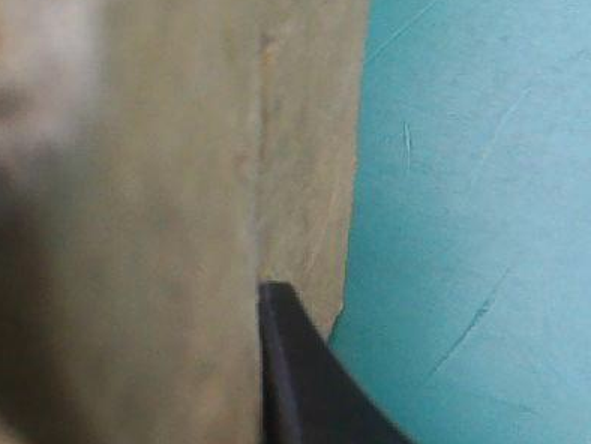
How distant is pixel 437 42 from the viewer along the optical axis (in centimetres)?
22.5

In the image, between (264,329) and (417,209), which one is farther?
(417,209)

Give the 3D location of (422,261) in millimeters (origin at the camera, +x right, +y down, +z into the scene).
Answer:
(35, 11, 211)

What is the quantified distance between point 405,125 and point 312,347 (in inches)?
5.20

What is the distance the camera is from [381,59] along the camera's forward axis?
226 millimetres

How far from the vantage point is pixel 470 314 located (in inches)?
8.11

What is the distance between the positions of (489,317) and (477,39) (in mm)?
81

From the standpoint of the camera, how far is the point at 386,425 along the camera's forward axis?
0.278 feet

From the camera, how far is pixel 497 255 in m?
0.208

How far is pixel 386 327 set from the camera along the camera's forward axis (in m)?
0.209

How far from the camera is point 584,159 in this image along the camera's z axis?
0.686 ft

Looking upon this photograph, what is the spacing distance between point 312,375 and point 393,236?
125 mm

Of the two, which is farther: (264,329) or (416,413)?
(416,413)

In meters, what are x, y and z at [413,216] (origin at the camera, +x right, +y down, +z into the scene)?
(0.033, -0.002, 0.215)

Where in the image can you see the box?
(315, 92)

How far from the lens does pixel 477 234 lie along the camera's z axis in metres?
0.210

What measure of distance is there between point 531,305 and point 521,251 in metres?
0.014
